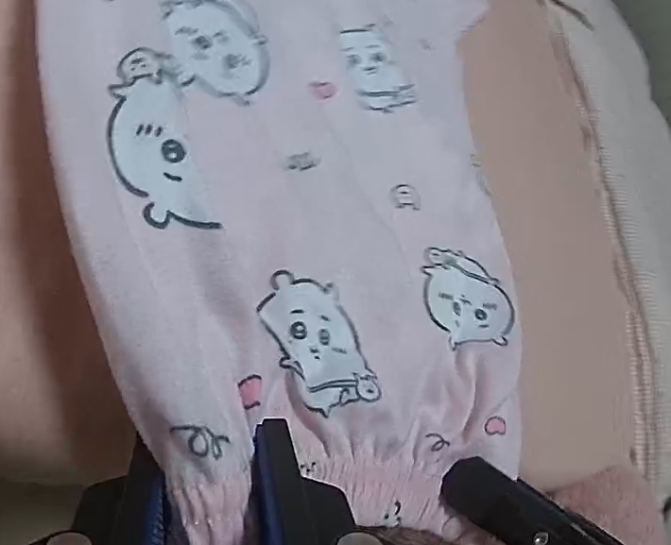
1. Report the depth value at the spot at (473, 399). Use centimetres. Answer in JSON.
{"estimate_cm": 20.7}
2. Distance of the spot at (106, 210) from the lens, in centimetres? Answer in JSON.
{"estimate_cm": 11.2}
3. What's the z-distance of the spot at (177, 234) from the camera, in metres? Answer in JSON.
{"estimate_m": 0.122}
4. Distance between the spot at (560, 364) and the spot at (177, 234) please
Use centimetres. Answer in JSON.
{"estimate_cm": 35.8}
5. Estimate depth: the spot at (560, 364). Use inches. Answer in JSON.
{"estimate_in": 16.1}
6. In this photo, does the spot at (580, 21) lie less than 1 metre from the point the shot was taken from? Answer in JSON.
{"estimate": true}
